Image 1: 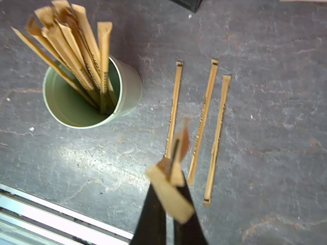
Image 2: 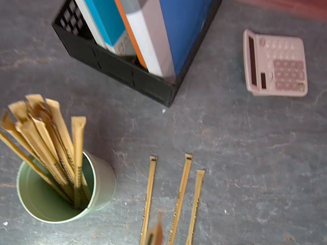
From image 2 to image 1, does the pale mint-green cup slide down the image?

No

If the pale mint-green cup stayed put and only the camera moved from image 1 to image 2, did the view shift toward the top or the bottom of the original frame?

The top

